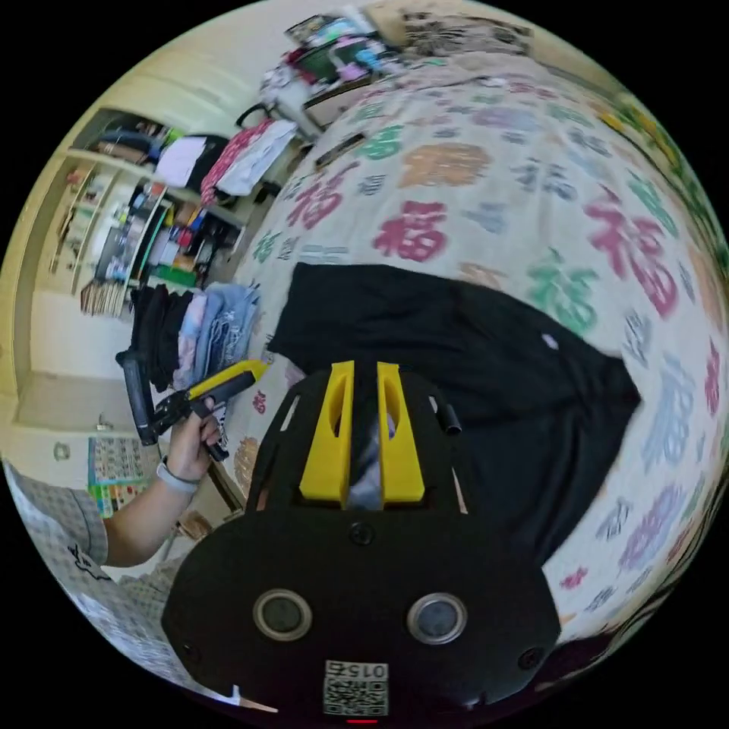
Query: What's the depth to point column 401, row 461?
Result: 6.7 centimeters
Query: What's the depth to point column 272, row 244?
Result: 45.1 centimeters
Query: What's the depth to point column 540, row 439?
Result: 17.8 centimeters
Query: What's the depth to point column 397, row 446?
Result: 7.2 centimeters
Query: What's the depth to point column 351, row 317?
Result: 30.9 centimeters
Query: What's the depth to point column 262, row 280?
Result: 44.4 centimeters
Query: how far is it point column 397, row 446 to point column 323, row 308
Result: 30.6 centimeters
